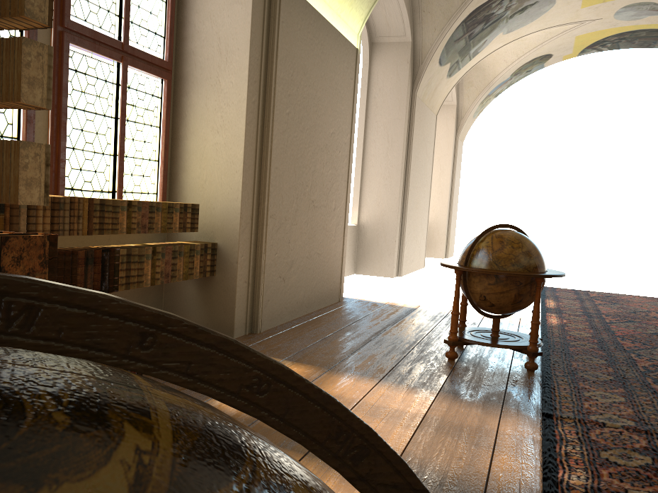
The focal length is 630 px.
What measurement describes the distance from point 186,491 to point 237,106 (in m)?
6.62

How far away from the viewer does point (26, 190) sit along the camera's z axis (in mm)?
2615

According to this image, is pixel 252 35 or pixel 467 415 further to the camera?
pixel 252 35

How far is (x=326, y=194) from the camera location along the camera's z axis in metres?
9.06

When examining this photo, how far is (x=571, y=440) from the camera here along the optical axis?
4266mm

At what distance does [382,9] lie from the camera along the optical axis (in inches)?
525

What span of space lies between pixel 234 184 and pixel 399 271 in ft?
27.6

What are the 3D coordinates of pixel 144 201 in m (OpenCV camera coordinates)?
(-1.62, -0.39, 5.48)

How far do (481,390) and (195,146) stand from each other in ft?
12.8

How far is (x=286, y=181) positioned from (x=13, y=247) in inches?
203

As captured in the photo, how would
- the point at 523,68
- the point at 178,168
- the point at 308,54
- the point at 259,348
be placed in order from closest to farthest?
the point at 259,348 < the point at 178,168 < the point at 308,54 < the point at 523,68

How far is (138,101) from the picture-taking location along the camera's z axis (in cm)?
631

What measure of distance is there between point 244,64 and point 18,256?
4489 millimetres

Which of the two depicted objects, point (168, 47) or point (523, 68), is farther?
point (523, 68)

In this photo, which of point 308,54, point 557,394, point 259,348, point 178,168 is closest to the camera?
point 557,394

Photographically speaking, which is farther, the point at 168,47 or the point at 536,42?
the point at 536,42

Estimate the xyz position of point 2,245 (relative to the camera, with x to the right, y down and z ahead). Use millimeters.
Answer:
(-1320, -6, 2512)

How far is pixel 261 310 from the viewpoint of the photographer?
7.19 metres

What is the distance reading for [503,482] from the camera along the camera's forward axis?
3561 millimetres

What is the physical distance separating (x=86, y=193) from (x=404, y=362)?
3.43m

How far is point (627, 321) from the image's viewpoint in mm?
9880

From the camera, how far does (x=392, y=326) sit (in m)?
8.20

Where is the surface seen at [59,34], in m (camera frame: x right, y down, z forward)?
(-2.23, -1.75, 5.18)
